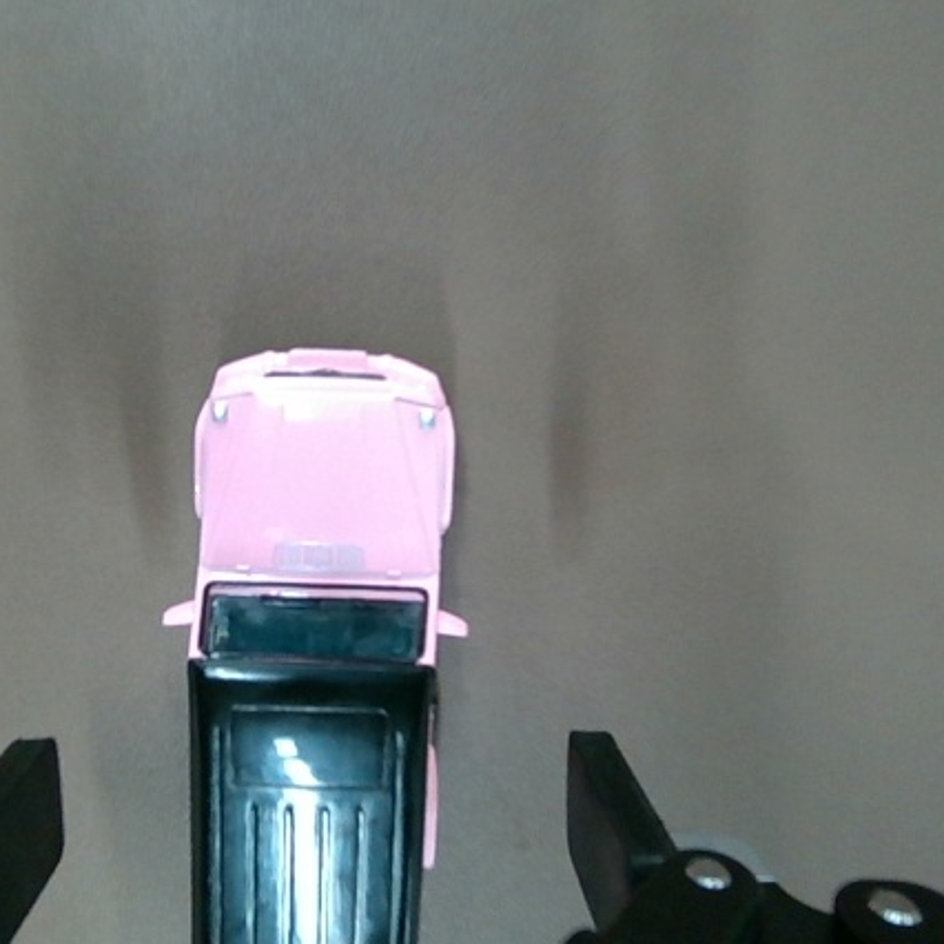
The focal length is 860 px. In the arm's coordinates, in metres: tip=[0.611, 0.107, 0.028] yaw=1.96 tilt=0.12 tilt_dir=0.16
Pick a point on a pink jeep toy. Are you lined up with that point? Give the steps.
Pink jeep toy: at (322, 555)
Going straight down, the gripper lands at: (318, 755)
Offset right in the image ≈ 0.002 m
Offset up in the image ≈ 0.042 m
Image right, in the arm's axes = (cos(yaw), sin(yaw)) = (cos(1.96), sin(1.96)) = (-0.379, 0.925)
Image up, in the arm's axes = (-sin(yaw), cos(yaw)) = (-0.925, -0.379)
Move = offset right × image right + offset up × image up = 0.002 × (-0.379, 0.925) + 0.042 × (-0.925, -0.379) = (-0.040, -0.014) m
Target = tip + move = (0.611, 0.107) + (-0.040, -0.014) = (0.571, 0.093) m
Distance to move = √((-0.040)² + (-0.014)²) = 0.042 m
Lined up (within 0.02 m)? 0.042 ≥ 0.02, so no
